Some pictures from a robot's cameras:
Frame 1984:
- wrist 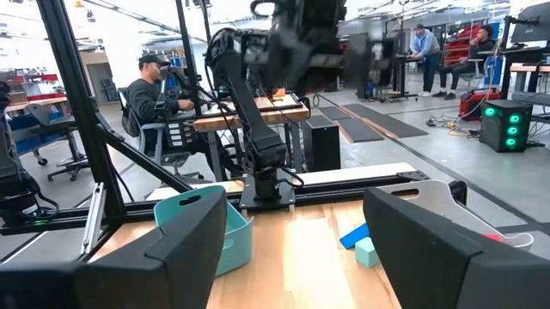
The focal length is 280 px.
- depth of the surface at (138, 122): 2.0 metres
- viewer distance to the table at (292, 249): 0.5 metres
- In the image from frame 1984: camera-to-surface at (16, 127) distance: 3.3 metres
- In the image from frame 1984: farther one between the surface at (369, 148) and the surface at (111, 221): the surface at (369, 148)
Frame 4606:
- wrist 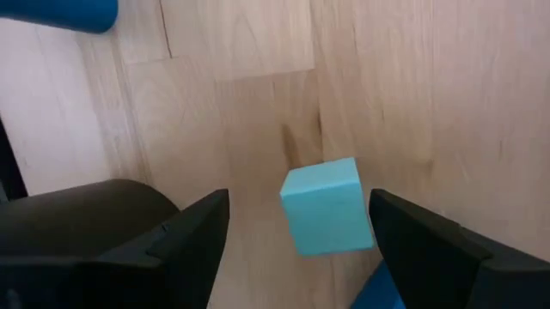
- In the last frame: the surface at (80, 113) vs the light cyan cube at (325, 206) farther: the surface at (80, 113)
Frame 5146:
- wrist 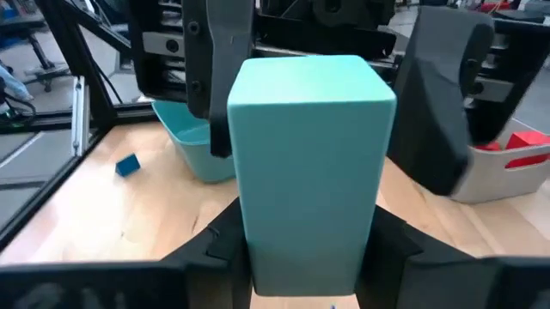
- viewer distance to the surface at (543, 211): 0.3 metres
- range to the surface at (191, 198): 0.4 metres
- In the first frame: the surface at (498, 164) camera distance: 2.5 metres
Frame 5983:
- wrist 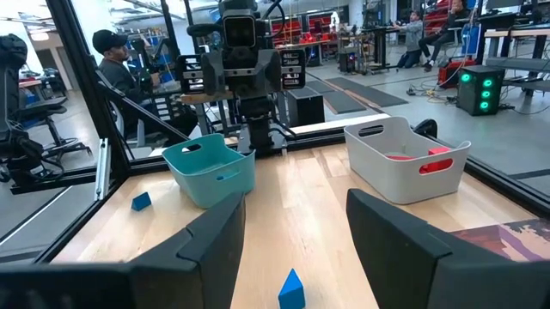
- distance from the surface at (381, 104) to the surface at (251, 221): 3.7 metres
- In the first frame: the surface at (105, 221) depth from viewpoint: 0.6 metres
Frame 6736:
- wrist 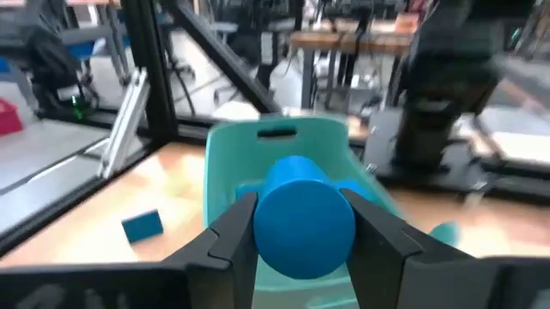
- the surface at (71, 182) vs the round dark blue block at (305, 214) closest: the round dark blue block at (305, 214)
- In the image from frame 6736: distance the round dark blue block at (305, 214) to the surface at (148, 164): 0.3 metres
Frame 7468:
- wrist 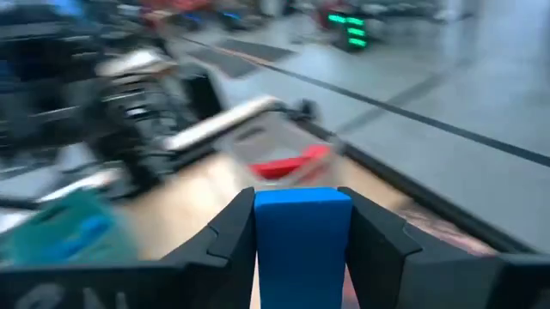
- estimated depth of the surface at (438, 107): 2.0 metres
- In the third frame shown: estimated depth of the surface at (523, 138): 0.3 metres
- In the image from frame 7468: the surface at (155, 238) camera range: 0.5 metres
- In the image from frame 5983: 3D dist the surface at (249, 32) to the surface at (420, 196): 0.4 metres
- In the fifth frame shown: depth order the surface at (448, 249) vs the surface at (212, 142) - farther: the surface at (212, 142)
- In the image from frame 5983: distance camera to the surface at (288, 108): 2.7 metres
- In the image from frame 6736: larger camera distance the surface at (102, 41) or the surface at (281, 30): the surface at (102, 41)
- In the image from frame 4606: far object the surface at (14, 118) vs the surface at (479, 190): the surface at (14, 118)
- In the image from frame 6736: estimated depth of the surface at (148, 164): 0.4 metres
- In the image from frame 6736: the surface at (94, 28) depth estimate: 2.9 metres
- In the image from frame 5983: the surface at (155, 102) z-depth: 1.9 metres
